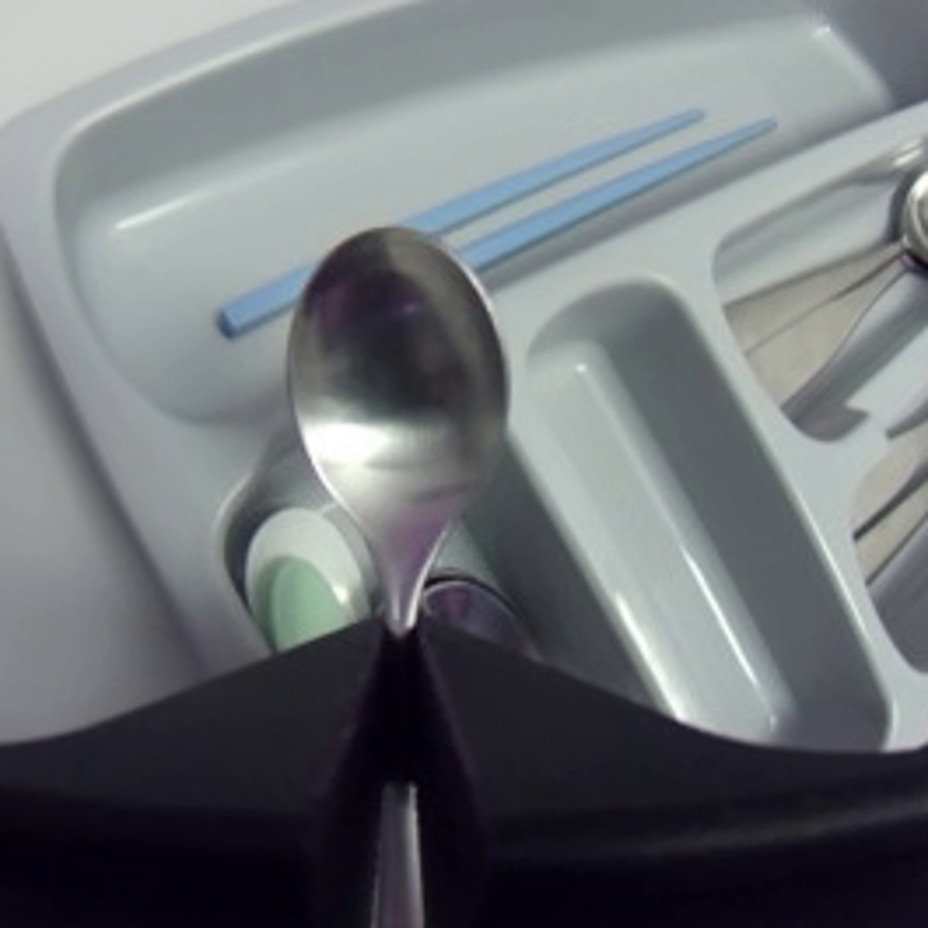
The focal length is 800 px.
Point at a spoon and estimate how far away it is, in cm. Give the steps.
Pixel: (397, 383)
Opposite edges: (308, 455), (507, 398)
Size in pixels = sqrt((507 - 308)^2 + (455 - 398)^2) = 207 px
Real size: about 2.8 cm
Distance = focal length * real size / size in pixels = 800 * 2.8 / 207 = 10.8 cm
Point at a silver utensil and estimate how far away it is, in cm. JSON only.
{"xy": [796, 323], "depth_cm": 22.5}
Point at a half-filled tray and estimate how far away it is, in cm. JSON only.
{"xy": [796, 537], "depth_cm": 16.0}
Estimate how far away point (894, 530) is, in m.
0.217
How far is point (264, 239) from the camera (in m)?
0.187
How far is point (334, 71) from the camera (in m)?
0.179
